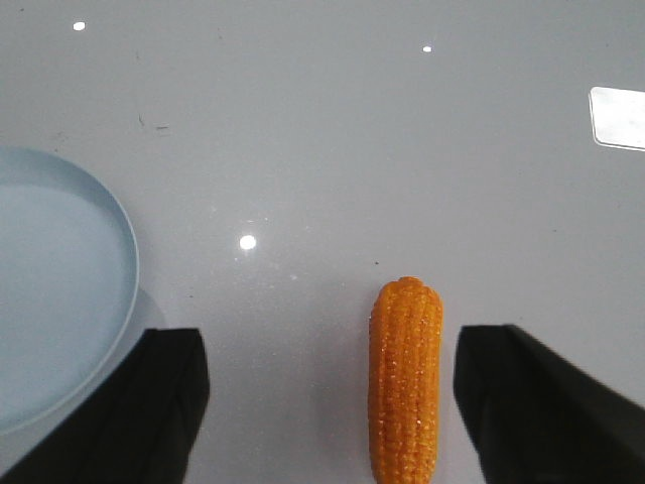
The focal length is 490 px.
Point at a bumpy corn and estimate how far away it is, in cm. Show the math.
Pixel: (404, 377)
Edges: (369, 379), (439, 380)
Size in pixels = √((439 - 369)² + (380 - 379)²) = 70 px
Physical size ≈ 4.1 cm
Depth = focal length × physical size / size in pixels = 490 × 4.1 / 70 = 28.7 cm
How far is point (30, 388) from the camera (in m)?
0.331
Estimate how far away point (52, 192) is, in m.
0.419
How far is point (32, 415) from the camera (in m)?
0.320
